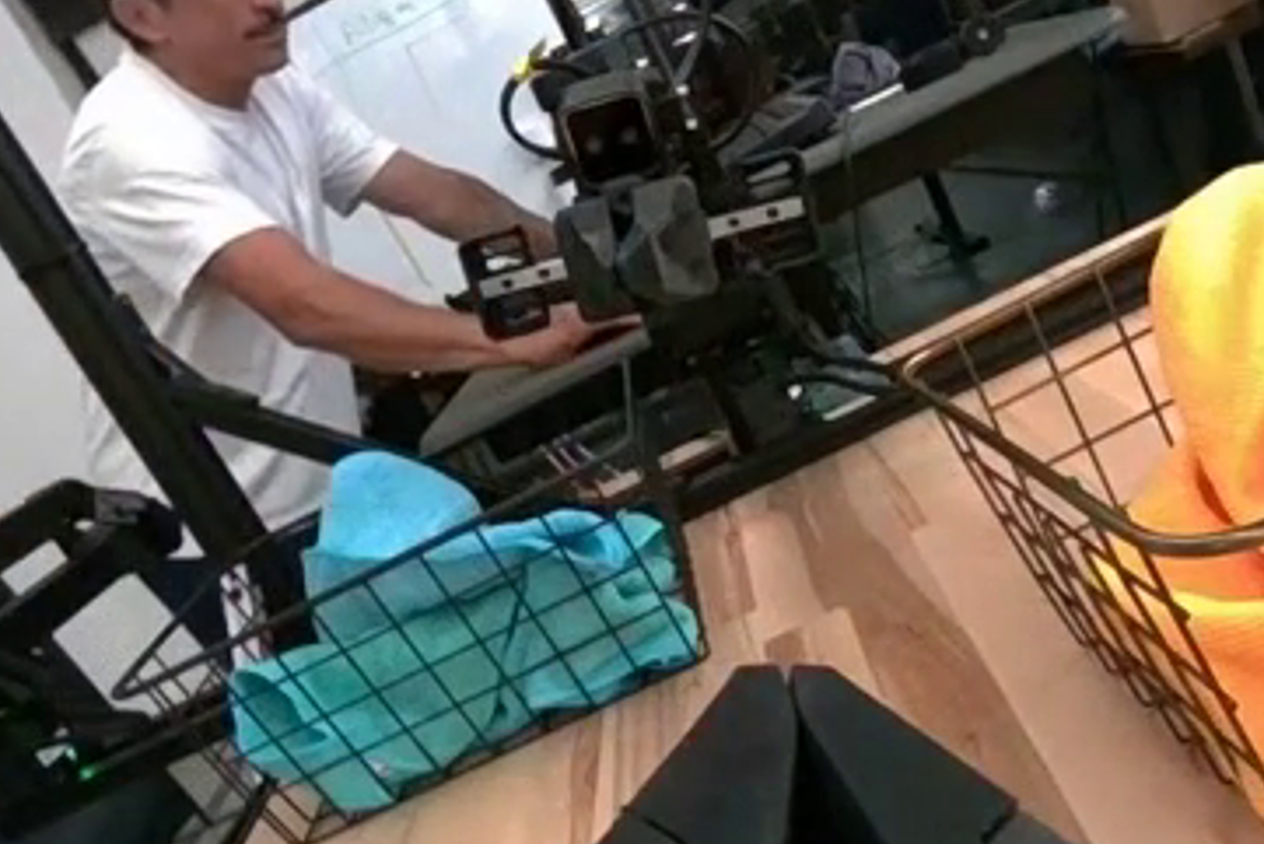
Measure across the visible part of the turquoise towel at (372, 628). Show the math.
Physical size ≈ 21.4 cm
Edge pixels: (233, 693), (628, 511)
Size in the image = √((628 − 233)² + (693 − 511)²) = 435 px
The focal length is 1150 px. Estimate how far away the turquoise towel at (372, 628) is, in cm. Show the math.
Distance from the camera = focal length × physical size / size in the image = 1150 × 21.4 / 435 = 56.6 cm
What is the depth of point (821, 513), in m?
0.682
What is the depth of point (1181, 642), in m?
0.293
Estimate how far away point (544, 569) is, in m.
0.551
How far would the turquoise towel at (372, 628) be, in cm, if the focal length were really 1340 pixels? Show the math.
Distance from the camera = focal length × physical size / size in the image = 1340 × 21.4 / 435 = 65.9 cm
